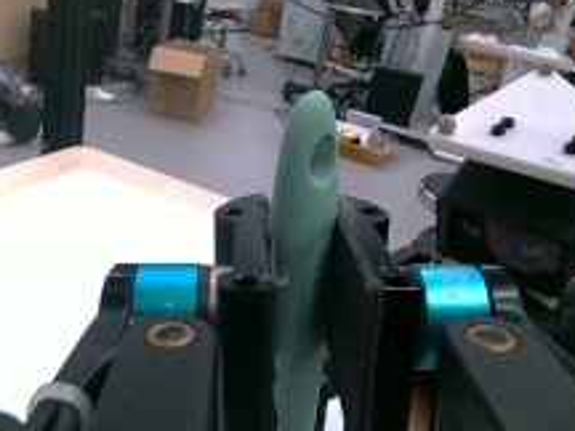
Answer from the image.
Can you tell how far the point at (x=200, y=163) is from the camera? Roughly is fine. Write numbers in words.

two hundred fifty-seven centimetres

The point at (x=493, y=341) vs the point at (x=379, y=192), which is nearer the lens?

the point at (x=493, y=341)

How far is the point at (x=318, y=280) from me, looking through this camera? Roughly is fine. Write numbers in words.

ten centimetres

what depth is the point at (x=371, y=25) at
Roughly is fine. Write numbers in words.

three hundred seventy-three centimetres

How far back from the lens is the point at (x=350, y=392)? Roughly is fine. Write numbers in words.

nine centimetres

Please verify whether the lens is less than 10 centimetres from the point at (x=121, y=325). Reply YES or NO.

YES

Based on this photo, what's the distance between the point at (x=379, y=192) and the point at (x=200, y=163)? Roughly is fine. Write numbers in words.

eighty-two centimetres

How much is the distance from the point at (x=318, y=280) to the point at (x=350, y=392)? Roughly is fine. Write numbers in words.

two centimetres

